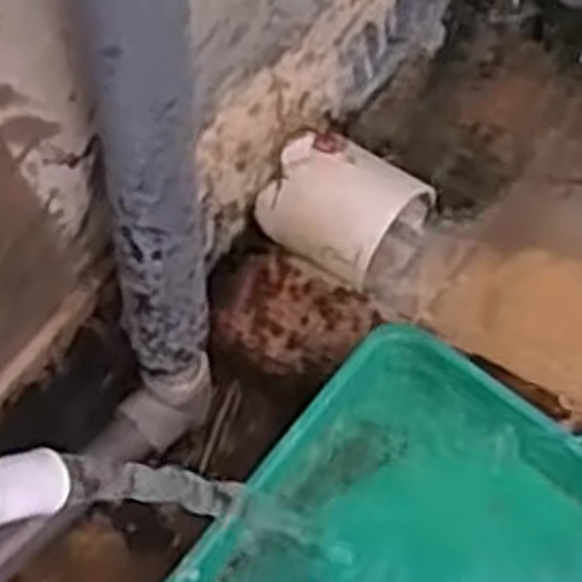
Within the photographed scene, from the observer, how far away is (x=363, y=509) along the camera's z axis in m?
0.567

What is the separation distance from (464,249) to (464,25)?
0.162 m

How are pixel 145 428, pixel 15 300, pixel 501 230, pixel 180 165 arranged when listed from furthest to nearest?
pixel 501 230 → pixel 145 428 → pixel 15 300 → pixel 180 165

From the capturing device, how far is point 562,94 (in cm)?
74.4

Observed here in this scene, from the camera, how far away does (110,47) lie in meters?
0.411

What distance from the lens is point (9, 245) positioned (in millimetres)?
485

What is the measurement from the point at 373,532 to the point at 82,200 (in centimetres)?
20.2

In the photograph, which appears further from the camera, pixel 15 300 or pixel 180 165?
pixel 15 300

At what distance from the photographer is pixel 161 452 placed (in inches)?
24.50

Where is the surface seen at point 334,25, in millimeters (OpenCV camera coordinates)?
(24, -145, 647)

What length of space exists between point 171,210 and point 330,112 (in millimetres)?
211

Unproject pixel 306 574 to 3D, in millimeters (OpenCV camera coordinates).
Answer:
(7, 128, 553)

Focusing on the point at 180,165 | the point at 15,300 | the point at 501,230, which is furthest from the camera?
the point at 501,230

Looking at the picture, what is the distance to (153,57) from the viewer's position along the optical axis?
42.1 centimetres

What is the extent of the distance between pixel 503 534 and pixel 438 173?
0.788 ft

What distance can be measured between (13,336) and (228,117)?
0.155 meters

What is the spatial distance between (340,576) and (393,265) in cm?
20.3

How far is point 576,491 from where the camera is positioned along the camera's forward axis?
0.565 m

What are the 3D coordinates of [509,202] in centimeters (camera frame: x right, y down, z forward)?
(13.1, -5.3, 71.0)

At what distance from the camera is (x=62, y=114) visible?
476 mm

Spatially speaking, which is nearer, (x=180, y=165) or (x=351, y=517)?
(x=180, y=165)

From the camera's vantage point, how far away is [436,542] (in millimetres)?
559

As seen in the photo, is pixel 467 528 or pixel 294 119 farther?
pixel 294 119
